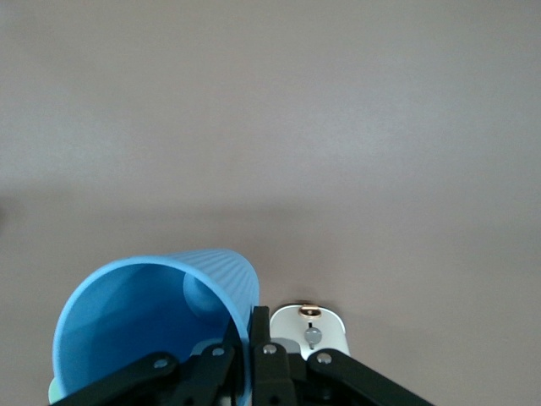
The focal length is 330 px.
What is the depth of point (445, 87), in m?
0.52
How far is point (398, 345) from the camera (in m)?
0.58
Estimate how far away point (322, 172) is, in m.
0.56
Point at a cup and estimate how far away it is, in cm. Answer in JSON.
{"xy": [139, 306], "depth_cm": 17.9}
